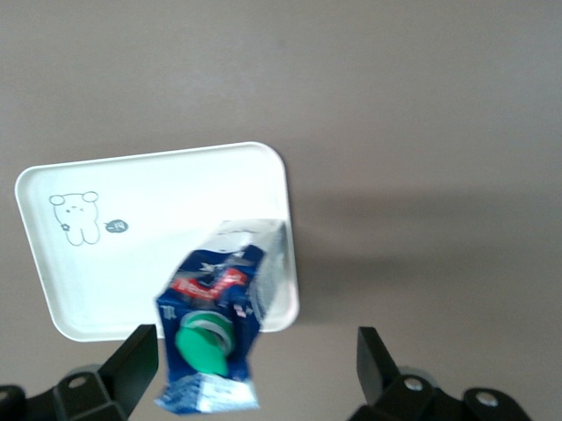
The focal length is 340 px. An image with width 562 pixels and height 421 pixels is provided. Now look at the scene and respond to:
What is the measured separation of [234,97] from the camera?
353mm

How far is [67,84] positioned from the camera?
36.2 centimetres

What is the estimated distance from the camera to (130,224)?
390 mm

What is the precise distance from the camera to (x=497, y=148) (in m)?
0.347

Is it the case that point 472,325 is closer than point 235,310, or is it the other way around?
point 235,310

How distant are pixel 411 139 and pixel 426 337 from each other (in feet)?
0.760

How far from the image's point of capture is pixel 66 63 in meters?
0.357

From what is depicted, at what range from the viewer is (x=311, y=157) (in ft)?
1.186

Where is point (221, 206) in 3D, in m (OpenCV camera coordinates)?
(-0.068, -0.006, 0.377)

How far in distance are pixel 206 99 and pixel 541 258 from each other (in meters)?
0.401

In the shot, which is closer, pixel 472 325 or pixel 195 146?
pixel 195 146

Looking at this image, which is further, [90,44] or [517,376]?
[517,376]

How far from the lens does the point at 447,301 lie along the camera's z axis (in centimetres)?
38.7

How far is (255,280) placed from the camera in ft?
0.758

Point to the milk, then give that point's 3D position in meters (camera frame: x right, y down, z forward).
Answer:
(212, 328), at (-0.039, 0.066, 0.190)

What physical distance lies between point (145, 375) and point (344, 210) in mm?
274

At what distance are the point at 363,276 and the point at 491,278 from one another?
141 millimetres

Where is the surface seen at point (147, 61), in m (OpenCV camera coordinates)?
(-0.141, -0.156, 0.351)
